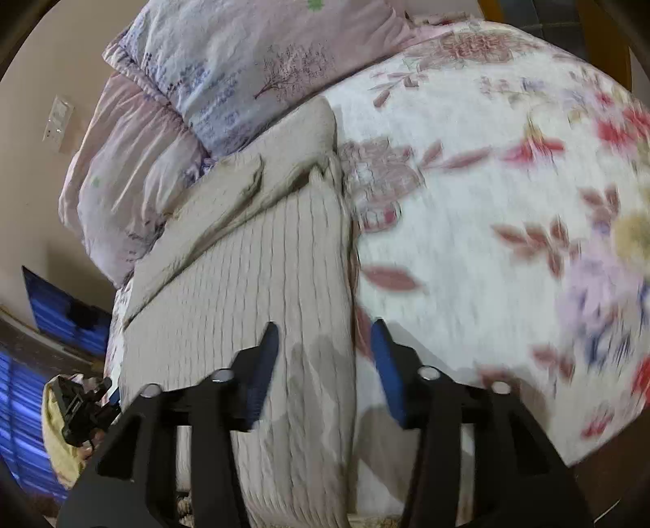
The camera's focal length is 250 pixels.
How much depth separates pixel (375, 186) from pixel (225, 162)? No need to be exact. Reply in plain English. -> Approximately 19 cm.
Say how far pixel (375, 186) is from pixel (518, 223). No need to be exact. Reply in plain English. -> Somewhere around 11 cm.
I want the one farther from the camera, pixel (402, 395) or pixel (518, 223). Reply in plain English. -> That's pixel (518, 223).
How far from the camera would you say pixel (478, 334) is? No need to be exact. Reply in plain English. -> Estimated at 10 cm.
